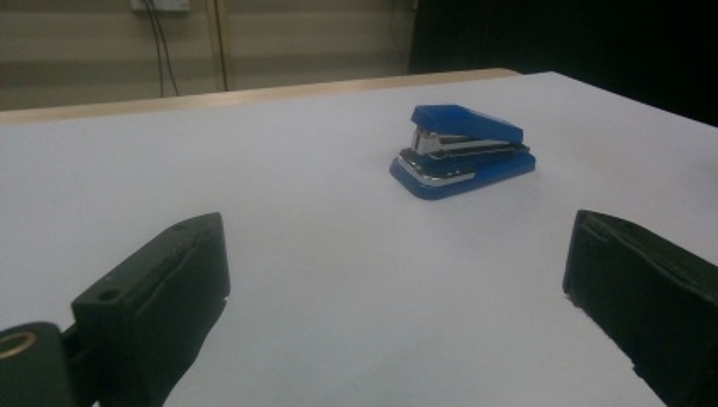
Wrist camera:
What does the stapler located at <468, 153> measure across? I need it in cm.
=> 6.6
